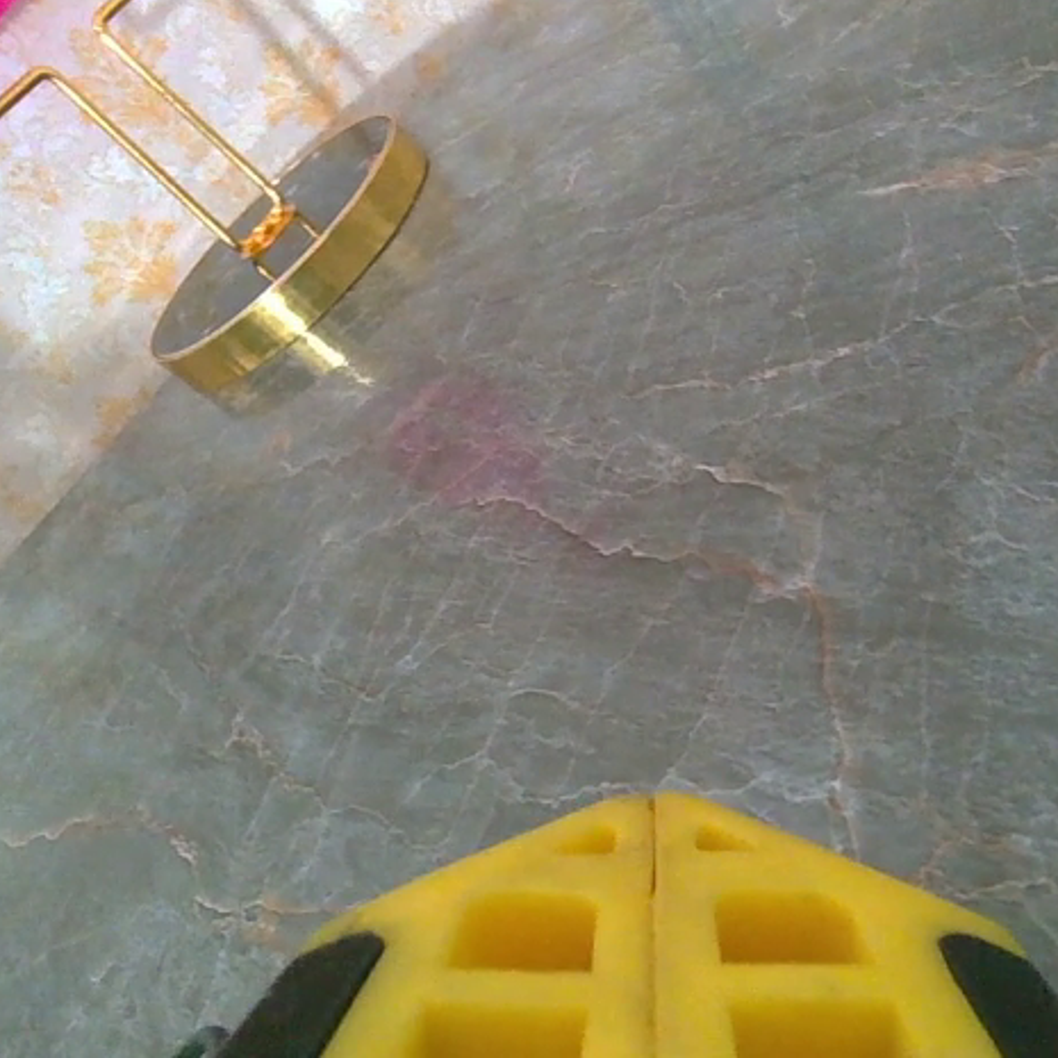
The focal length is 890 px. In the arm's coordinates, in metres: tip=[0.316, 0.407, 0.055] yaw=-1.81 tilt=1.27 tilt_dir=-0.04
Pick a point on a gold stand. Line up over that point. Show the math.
Gold stand: at (251, 301)
Going straight down, the gripper lands at: (810, 933)
Error right in the picture ≈ -0.199 m
Error up in the picture ≈ 0.266 m
Picture right, in the arm's axes = (cos(yaw), sin(yaw)) = (cos(-1.81), sin(-1.81)) = (-0.237, -0.972)
Picture up, in the arm's axes = (-sin(yaw), cos(yaw)) = (0.972, -0.237)
Move = error right × picture right + error up × picture up = -0.199 × (-0.237, -0.972) + 0.266 × (0.972, -0.237) = (0.306, 0.130) m
Target = tip + move = (0.316, 0.407) + (0.306, 0.130) = (0.622, 0.537) m
Length of the move = √(0.306² + 0.130²) = 0.332 m
Already lined up (within 0.02 m)? 0.332 ≥ 0.02, so no
